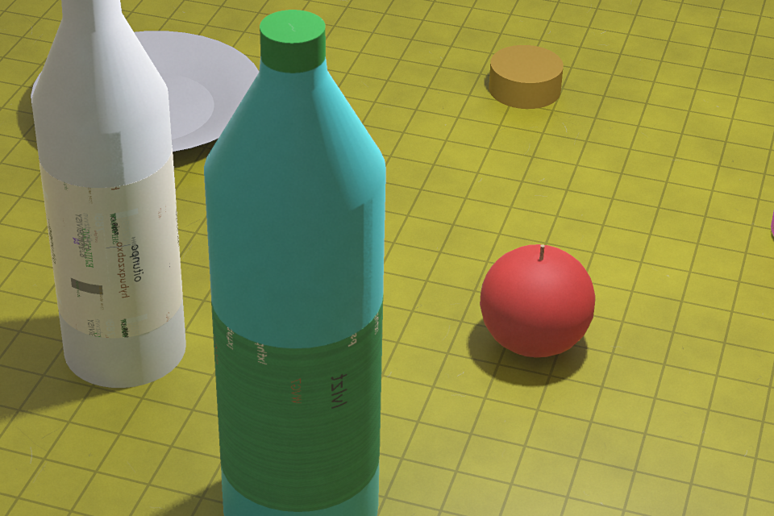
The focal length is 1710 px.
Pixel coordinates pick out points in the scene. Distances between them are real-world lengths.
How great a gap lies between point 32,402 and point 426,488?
0.807 ft

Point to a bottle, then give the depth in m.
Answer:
(297,287), 0.815 m

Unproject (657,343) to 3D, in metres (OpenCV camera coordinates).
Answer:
(0.172, 0.055, 1.085)

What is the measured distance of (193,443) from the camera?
3.301ft

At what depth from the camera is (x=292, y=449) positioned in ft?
2.890

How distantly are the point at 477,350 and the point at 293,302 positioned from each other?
0.912 feet

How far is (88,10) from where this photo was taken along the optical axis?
0.908 meters

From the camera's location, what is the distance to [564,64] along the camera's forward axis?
135.3 cm

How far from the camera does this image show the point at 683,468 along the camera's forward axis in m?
0.997

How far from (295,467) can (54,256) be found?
0.715 ft

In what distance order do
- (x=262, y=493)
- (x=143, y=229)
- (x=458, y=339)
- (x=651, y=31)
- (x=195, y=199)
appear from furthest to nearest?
(x=651, y=31) → (x=195, y=199) → (x=458, y=339) → (x=143, y=229) → (x=262, y=493)

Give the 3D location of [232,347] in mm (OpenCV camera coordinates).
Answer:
(-77, 45, 856)

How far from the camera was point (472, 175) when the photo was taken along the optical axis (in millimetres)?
1229

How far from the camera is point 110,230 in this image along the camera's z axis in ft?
3.182

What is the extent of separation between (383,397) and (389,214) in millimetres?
189

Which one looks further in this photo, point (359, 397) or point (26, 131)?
point (26, 131)

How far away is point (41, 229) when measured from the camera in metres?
1.168

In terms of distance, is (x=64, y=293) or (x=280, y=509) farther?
(x=64, y=293)
